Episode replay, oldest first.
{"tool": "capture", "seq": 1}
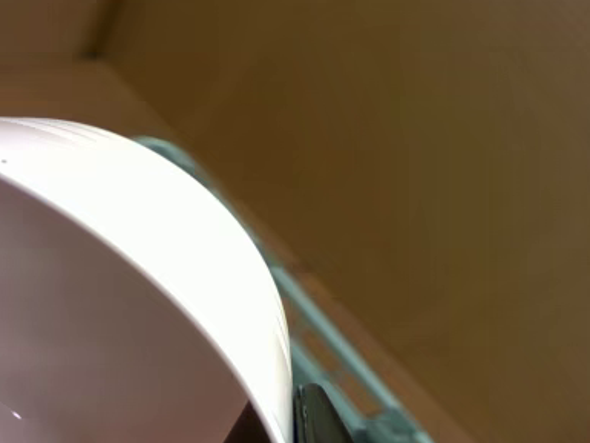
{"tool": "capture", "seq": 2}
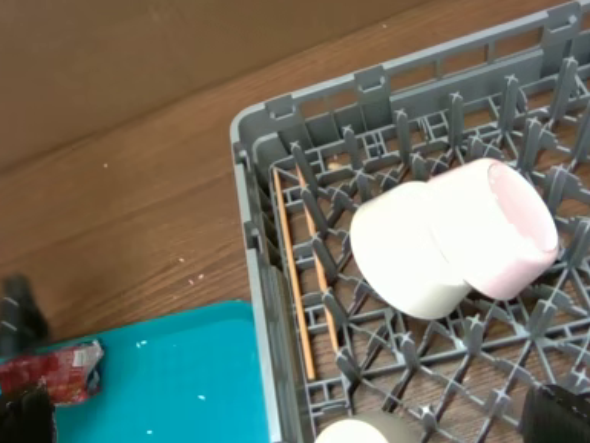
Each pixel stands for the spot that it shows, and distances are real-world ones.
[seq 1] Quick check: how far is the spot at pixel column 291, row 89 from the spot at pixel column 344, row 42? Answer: 80 millimetres
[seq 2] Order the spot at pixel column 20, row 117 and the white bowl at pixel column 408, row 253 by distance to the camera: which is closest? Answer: the white bowl at pixel column 408, row 253
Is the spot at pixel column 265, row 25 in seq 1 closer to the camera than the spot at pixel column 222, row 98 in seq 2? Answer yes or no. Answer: yes
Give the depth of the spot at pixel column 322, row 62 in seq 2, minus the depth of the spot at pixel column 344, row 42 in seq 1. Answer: 159 millimetres
